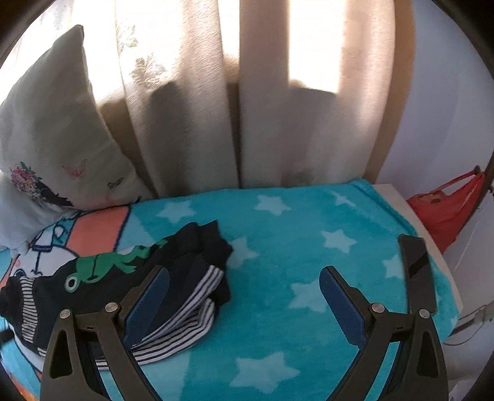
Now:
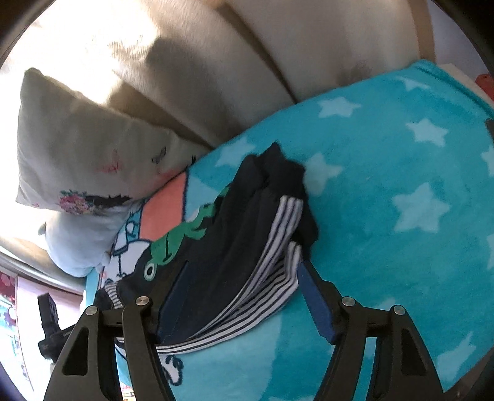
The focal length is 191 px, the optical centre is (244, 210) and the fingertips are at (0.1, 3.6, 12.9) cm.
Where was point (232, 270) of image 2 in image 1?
[160, 307]
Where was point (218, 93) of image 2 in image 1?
[185, 155]
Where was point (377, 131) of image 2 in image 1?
[295, 232]
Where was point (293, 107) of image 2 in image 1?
[236, 191]
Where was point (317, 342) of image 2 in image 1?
[221, 376]
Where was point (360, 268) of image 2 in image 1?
[257, 328]
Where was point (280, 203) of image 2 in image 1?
[209, 269]
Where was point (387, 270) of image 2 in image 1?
[278, 332]
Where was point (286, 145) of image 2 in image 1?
[221, 223]
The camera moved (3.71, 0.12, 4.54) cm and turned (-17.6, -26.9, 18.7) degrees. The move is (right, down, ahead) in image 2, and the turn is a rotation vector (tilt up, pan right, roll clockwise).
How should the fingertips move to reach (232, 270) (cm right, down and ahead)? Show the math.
Same point in image 1: (160, 307)
Lens distortion: too large to triangulate
Depth by eye ≈ 14.3 cm
Right of the camera = (x - centre x) × depth / focal length = (232 - 244) × 14.3 / 191 = -0.9 cm
Down from the camera = (y - centre y) × depth / focal length = (270 - 210) × 14.3 / 191 = 4.5 cm
Offset = (right, down, depth) - fingertips = (-0.9, 4.5, 14.3) - (0.1, 3.6, 12.9) = (-1.0, 0.9, 1.4) cm
Would closing now pinch that exact spot? maybe
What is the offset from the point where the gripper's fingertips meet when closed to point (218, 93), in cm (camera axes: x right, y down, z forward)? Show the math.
Same point in image 1: (185, 155)
Lens distortion: noticeable, but triangulation still works here
Corrected for the turn = (185, 155) rotated by (17.6, 26.9, -18.7) degrees = (248, 98)
Parallax in x = 248 - 218 = 30 px
Pixels from centre = 248 - 244 = 4 px
Depth = (focal length × move right - pixels from centre × move ahead) / parallax = (191 × 3.71 - 4 × 4.54) / 30 = (708.61 - 18.16) / 30 = 690.45 / 30 = 23.0 cm
Right of the camera ≈ -3.7 cm
Down from the camera ≈ -16.5 cm
Offset = (right, down, depth) - fingertips = (-3.7, -16.5, 23.0) - (0.1, 3.6, 12.9) = (-3.8, -20.1, 10.1) cm
Would closing now pinch that exact spot? no
